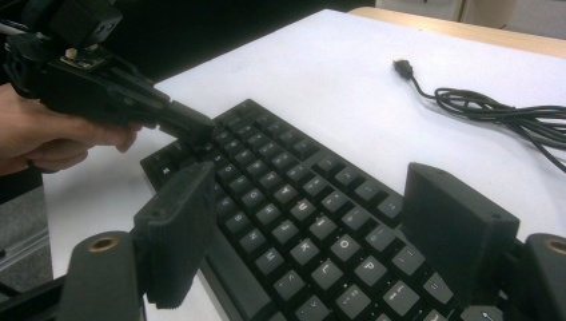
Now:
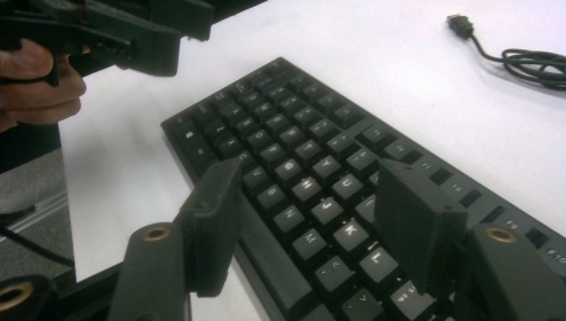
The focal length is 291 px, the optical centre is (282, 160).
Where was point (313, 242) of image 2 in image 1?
[272, 259]
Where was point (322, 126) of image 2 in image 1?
[283, 158]
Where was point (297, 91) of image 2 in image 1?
[262, 129]
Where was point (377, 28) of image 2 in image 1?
[335, 71]
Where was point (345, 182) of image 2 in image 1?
[301, 206]
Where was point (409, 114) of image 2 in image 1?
[360, 145]
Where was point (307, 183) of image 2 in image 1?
[269, 209]
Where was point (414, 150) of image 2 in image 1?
[359, 176]
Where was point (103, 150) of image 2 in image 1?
[85, 188]
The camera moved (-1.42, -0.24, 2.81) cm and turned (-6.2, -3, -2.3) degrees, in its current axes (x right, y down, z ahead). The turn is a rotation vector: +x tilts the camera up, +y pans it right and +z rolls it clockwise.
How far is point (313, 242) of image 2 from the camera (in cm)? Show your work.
In image 1: (272, 259)
Lens distortion: small
Without the rotation = (272, 259) rotated by (6.2, 3, 2.3) degrees = (284, 225)
Disparity in x = 284 - 313 = -29 px
Pixels from centre = 284 - 282 = 2 px
Depth = (focal length * move right - pixels from centre * move ahead) / disparity = (291 * (-1.42) - 2 * 2.81) / (-29) = (-413.22 - 5.62) / (-29) = -418.84 / (-29) = 14.4 cm
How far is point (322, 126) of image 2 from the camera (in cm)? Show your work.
In image 1: (283, 158)
Lens distortion: small
Without the rotation = (283, 158) rotated by (6.2, 3, 2.3) degrees = (299, 127)
Disparity in x = 299 - 322 = -23 px
Pixels from centre = 299 - 282 = 17 px
Depth = (focal length * move right - pixels from centre * move ahead) / disparity = (291 * (-1.42) - 17 * 2.81) / (-23) = (-413.22 - 47.77) / (-23) = -460.99 / (-23) = 20.0 cm
